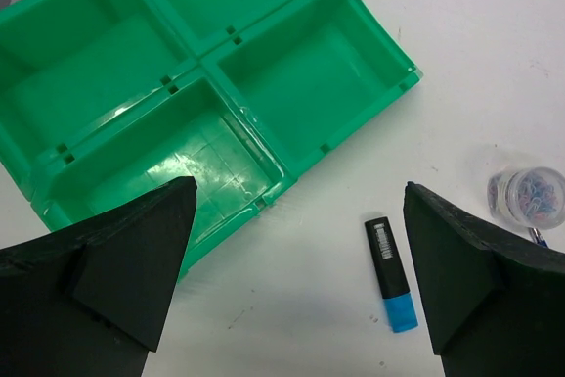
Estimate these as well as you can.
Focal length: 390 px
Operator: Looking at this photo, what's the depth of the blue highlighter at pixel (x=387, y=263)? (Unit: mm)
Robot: roughly 359 millimeters
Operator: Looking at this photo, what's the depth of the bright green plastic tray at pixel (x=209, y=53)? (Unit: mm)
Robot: roughly 296 millimeters
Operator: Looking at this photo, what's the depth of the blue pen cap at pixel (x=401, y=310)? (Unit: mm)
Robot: roughly 352 millimeters
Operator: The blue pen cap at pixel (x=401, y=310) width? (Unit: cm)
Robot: roughly 2.5 centimeters
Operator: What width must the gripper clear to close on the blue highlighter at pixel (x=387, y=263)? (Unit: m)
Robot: roughly 0.026 meters
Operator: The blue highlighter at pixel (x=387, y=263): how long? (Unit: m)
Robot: roughly 0.104 meters
